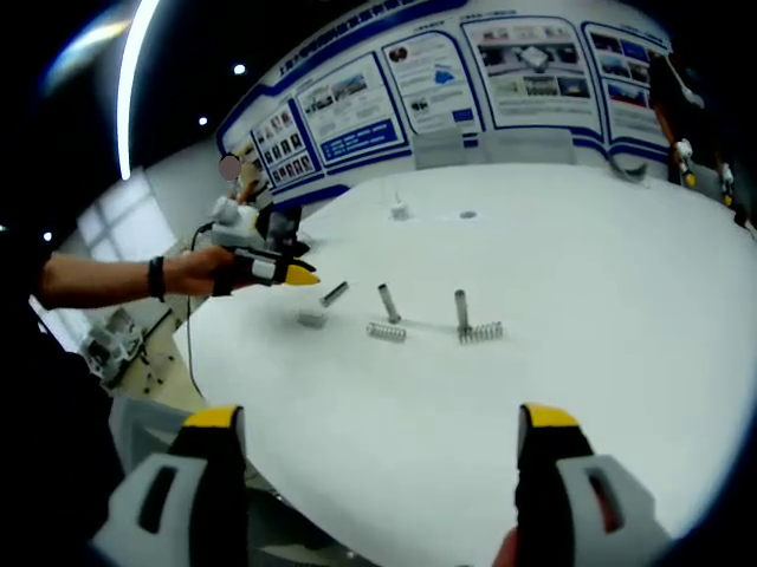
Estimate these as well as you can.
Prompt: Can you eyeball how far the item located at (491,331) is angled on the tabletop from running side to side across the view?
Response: 8°.

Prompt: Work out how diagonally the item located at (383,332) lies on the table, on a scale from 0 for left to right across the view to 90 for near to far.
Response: 30°.

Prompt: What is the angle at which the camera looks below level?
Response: 32°.

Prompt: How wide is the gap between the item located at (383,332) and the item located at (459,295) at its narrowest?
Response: 6.5cm.

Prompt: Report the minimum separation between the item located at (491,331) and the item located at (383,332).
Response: 6.7cm.

